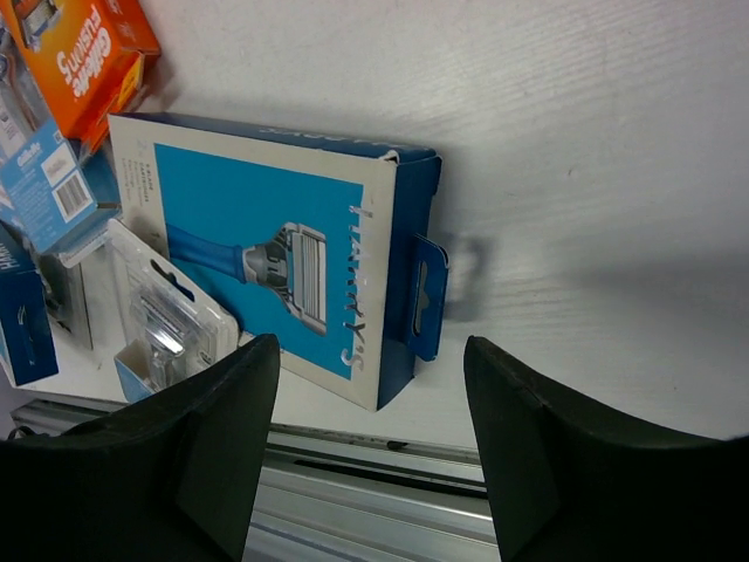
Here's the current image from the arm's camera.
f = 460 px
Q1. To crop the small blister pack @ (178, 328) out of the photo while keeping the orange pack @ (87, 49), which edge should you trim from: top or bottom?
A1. bottom

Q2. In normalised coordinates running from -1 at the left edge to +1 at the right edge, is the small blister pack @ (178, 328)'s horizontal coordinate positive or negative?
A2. negative

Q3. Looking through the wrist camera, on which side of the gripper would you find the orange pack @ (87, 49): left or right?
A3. left

